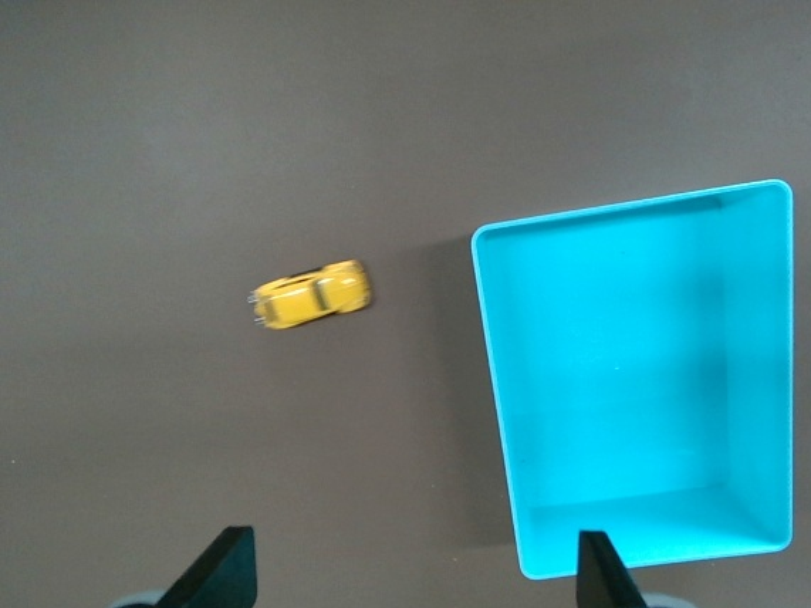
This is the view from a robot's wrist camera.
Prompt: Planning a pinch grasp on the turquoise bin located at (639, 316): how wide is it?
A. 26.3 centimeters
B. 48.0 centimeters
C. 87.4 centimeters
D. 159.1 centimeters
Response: A.

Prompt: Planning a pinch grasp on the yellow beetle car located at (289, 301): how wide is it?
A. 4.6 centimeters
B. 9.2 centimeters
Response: A.

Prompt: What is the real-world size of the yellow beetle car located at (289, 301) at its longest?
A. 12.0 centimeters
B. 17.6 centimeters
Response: A.

